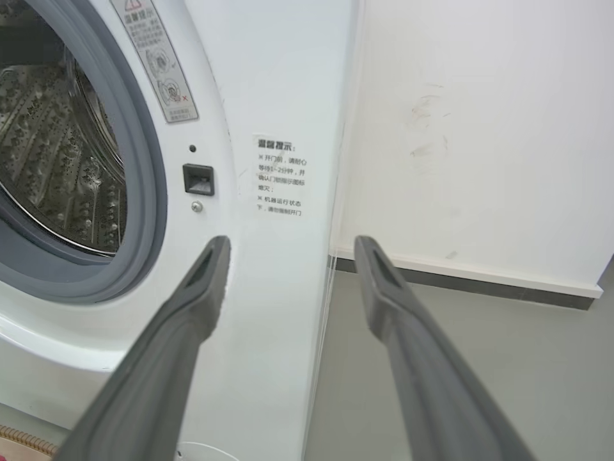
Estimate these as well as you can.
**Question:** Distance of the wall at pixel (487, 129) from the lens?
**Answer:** About 28 inches

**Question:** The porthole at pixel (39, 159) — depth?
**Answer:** About 21 inches

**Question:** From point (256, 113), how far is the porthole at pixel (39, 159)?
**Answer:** About 23 inches

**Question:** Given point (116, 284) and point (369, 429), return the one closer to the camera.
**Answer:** Point (116, 284)

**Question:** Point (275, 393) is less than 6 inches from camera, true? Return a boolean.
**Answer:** False

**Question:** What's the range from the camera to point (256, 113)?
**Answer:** About 7 inches

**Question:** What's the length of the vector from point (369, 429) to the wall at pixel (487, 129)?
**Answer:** About 26 inches

